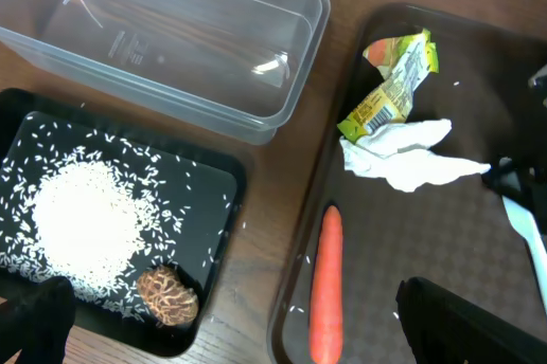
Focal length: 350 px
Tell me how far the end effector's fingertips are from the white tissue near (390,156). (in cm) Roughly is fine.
28
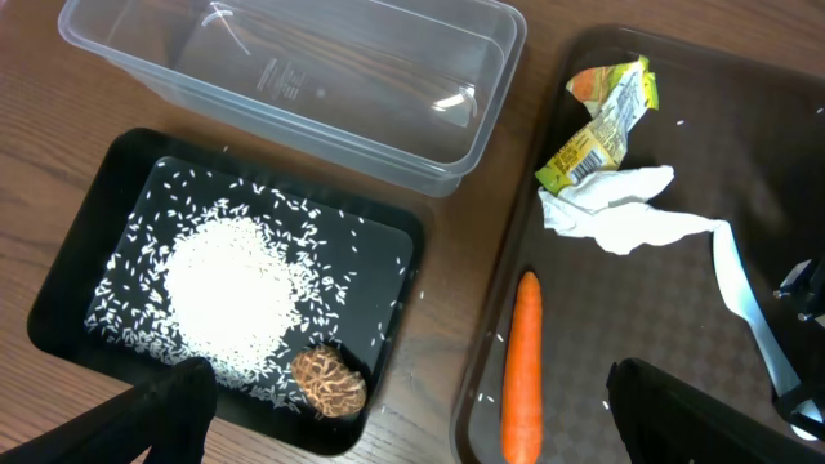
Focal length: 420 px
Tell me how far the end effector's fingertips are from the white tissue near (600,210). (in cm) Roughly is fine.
28
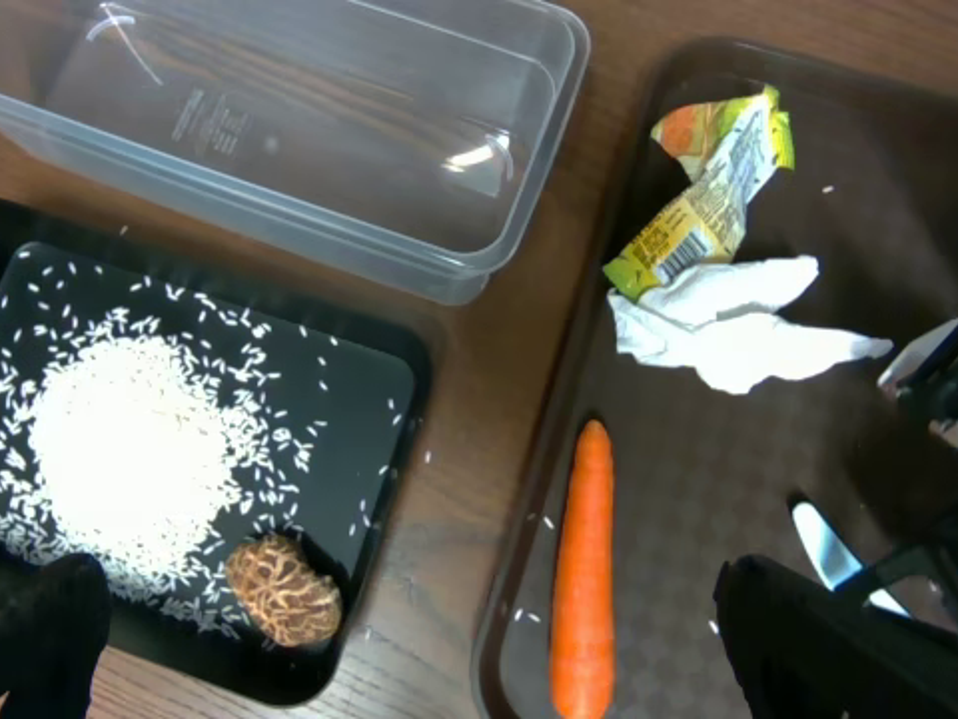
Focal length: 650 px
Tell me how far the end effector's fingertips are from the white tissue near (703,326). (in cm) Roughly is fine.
28
